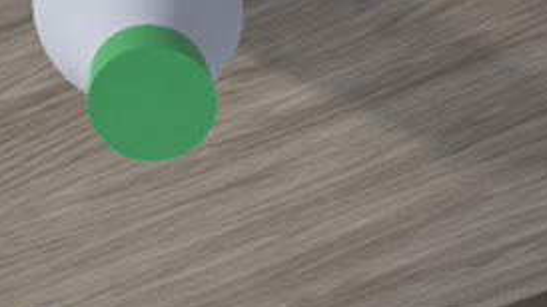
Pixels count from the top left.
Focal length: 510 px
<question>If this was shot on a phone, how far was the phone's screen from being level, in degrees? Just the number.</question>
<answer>38</answer>
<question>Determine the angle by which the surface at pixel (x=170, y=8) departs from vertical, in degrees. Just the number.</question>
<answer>28</answer>
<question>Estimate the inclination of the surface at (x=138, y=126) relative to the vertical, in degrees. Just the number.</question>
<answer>90</answer>
